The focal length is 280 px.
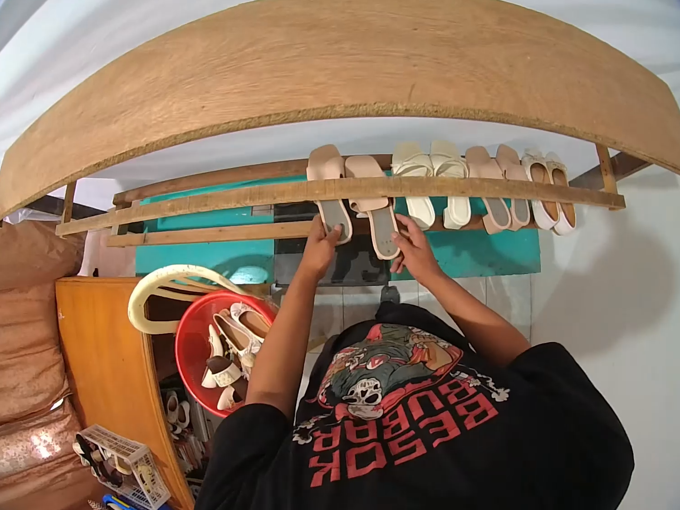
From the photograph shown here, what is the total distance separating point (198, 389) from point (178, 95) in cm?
98.6

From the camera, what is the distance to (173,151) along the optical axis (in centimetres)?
74.8

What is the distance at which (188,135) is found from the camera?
0.215m

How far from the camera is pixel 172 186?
733 mm

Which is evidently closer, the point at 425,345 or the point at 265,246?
the point at 425,345

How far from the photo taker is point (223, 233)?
0.694 meters

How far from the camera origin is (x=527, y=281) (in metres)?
1.336

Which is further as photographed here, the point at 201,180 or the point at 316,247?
the point at 201,180

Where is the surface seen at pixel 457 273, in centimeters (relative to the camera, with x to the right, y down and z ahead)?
(37.6, 6.0, 83.9)

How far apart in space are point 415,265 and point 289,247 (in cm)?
50.9

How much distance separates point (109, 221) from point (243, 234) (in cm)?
35.2

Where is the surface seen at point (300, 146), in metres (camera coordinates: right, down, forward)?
(-0.112, -0.310, 0.753)

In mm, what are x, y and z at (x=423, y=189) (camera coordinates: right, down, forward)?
(134, -105, 424)

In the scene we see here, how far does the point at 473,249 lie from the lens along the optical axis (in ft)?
2.673

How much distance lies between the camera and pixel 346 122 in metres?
0.764

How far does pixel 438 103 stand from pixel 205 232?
0.680 meters

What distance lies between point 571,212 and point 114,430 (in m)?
1.879

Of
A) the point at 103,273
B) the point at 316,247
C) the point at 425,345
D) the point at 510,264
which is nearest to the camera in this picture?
the point at 425,345

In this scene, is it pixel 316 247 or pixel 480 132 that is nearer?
pixel 316 247

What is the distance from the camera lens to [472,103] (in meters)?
0.188

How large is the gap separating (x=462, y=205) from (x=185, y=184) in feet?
2.476

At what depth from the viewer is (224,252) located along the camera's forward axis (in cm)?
86.5

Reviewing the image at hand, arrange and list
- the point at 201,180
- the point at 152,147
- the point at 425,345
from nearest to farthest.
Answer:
the point at 152,147
the point at 425,345
the point at 201,180
